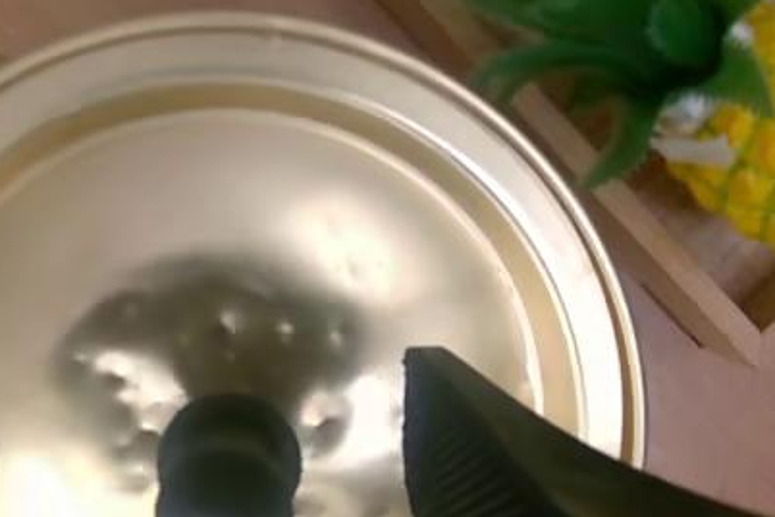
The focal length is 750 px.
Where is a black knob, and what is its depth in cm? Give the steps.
Position in the image: (224, 485)
Edges: (159, 489), (295, 489)
Size in the image = 295 - 159 = 136 px
True size ~ 2.3 cm
Distance from the camera = focal length * true size / size in the image = 750 * 2.3 / 136 = 12.7 cm
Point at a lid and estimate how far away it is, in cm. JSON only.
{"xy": [230, 213], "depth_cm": 14.8}
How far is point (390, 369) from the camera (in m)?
0.15
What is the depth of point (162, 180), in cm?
14.7
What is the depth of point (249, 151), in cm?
14.8
